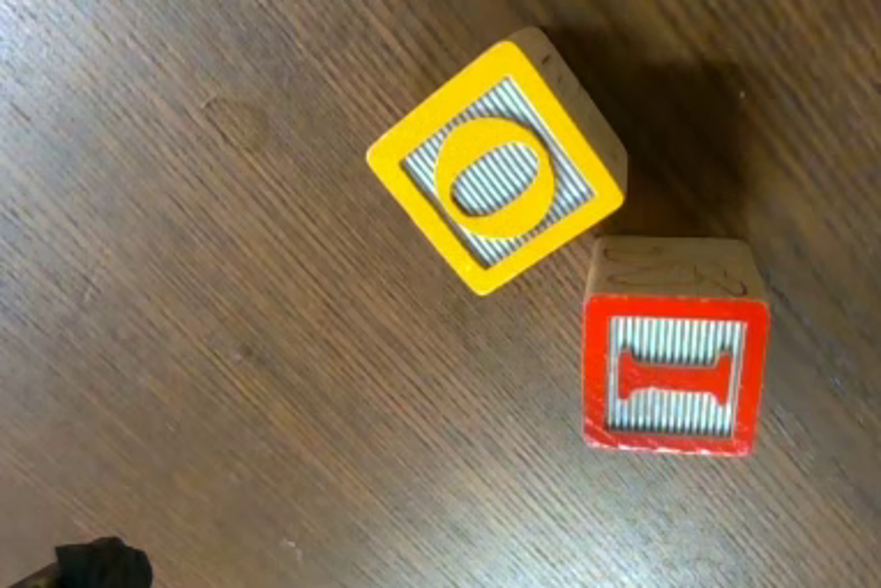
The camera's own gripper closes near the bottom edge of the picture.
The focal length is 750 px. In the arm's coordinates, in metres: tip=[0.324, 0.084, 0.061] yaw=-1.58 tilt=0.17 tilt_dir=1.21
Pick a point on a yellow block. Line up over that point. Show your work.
Yellow block: at (524, 111)
Going straight down, the gripper lands at: (565, 342)
Error right in the picture ≈ -0.004 m
Error up in the picture ≈ 0.052 m
Picture right, in the arm's axes = (cos(yaw), sin(yaw)) = (cos(-1.58), sin(-1.58)) = (-0.009, -1.000)
Picture up, in the arm's axes = (-sin(yaw), cos(yaw)) = (1.000, -0.009)
Move = error right × picture right + error up × picture up = -0.004 × (-0.009, -1.000) + 0.052 × (1.000, -0.009) = (0.052, 0.004) m
Goal = tip + move = (0.324, 0.084) + (0.052, 0.004) = (0.376, 0.088) m
Length of the move = √(0.052² + 0.004²) = 0.052 m
Lined up before the move (within 0.02 m)? 0.052 ≥ 0.02, so no
